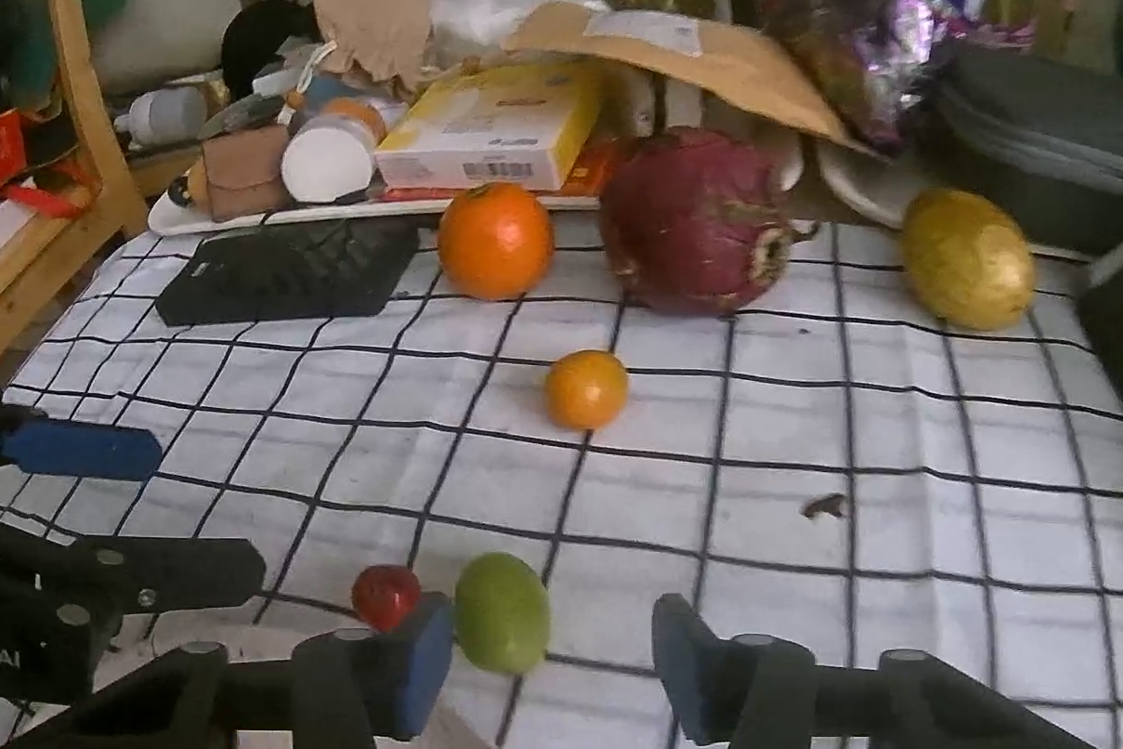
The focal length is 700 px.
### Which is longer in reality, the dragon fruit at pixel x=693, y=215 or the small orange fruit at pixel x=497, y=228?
dragon fruit

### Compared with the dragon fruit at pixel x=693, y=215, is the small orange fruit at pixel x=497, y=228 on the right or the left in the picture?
left

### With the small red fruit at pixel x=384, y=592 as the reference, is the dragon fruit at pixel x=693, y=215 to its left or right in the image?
right

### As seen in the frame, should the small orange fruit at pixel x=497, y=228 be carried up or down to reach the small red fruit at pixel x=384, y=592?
down

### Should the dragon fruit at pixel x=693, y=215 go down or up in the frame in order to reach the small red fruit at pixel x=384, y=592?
down

